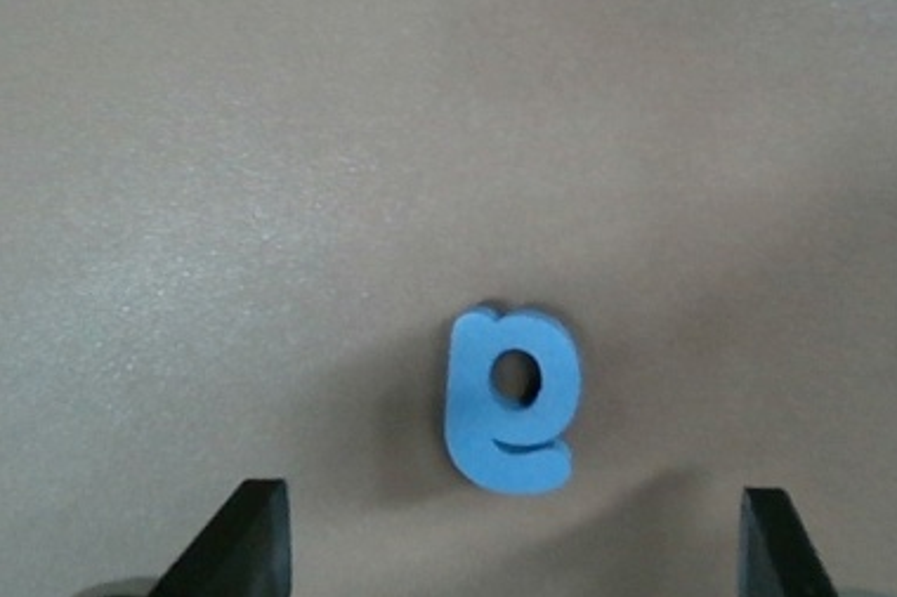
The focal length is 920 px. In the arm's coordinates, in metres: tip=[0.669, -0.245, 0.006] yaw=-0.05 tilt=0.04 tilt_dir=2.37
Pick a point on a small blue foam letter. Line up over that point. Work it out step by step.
Small blue foam letter: at (503, 440)
Going straight down, the gripper lands at: (519, 516)
Error right in the picture ≈ -0.001 m
Error up in the picture ≈ 0.018 m
Picture right, in the arm's axes = (cos(yaw), sin(yaw)) = (cos(-0.05), sin(-0.05)) = (0.999, -0.050)
Picture up, in the arm's axes = (-sin(yaw), cos(yaw)) = (0.050, 0.999)
Move = error right * picture right + error up * picture up = -0.001 * (0.999, -0.050) + 0.018 * (0.050, 0.999) = (0.000, 0.018) m
New position = tip + move = (0.669, -0.245) + (0.000, 0.018) = (0.669, -0.227) m
Length of the move = sqrt(0.000^2 + 0.018^2) = 0.018 m
Lined up before moving (within 0.02 m)? 0.018 < 0.02, so yes
